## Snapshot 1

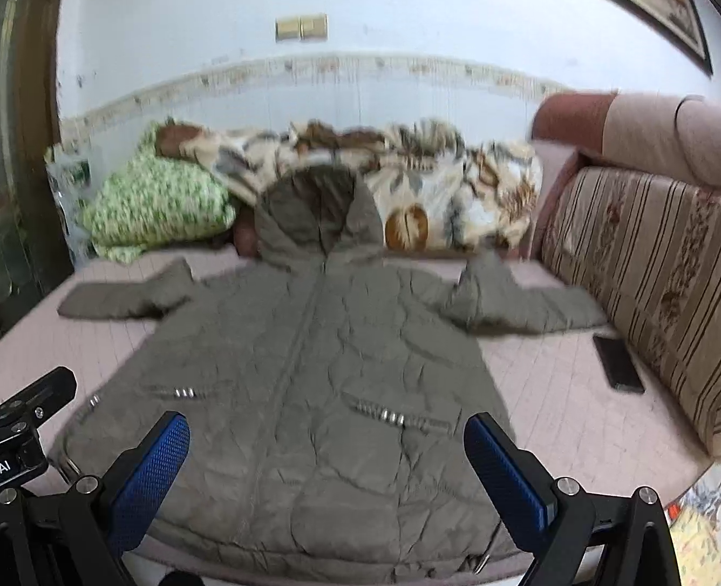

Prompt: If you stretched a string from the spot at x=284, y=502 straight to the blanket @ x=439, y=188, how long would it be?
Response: About 783 mm apart.

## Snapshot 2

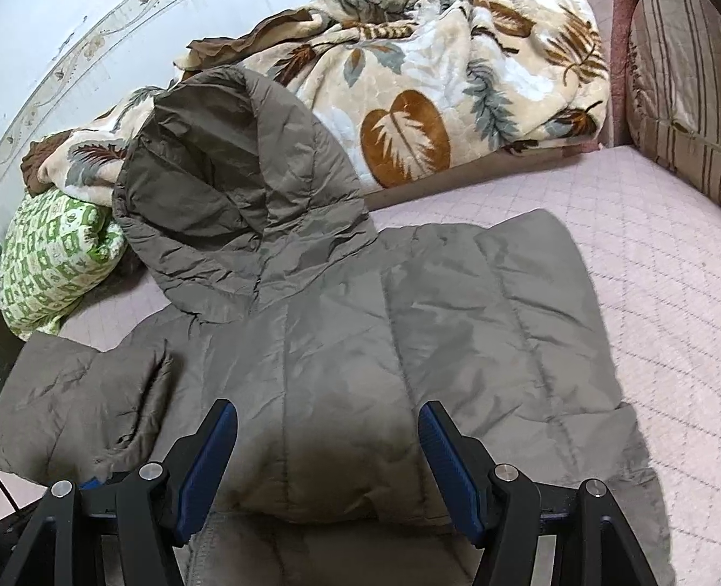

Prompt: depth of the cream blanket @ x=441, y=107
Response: Approximately 341 mm.

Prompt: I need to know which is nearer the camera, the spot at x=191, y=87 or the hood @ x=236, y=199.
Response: The spot at x=191, y=87 is in front.

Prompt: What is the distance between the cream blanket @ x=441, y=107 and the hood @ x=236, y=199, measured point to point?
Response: About 264 mm.

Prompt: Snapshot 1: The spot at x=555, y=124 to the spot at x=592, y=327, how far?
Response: approx 689 mm

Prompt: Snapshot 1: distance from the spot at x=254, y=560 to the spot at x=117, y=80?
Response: My estimate is 1514 mm.

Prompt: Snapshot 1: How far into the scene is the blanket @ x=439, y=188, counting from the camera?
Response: Looks like 817 mm.

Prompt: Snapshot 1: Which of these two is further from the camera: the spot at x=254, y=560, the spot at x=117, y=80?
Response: The farther one is the spot at x=117, y=80.

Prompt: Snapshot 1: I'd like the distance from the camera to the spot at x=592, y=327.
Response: I'd say 558 mm.

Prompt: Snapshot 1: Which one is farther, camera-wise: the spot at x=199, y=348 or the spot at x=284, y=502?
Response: The more distant is the spot at x=199, y=348.

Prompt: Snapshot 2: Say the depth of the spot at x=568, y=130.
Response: About 321 mm from the camera.

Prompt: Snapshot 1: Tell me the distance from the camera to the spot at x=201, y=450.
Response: 270 mm or so.

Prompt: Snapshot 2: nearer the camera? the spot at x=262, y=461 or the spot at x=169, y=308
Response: The spot at x=262, y=461 is closer to the camera.

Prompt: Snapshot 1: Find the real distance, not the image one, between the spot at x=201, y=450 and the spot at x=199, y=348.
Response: roughly 188 mm

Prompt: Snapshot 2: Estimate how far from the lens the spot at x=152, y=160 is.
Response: Approximately 294 mm.

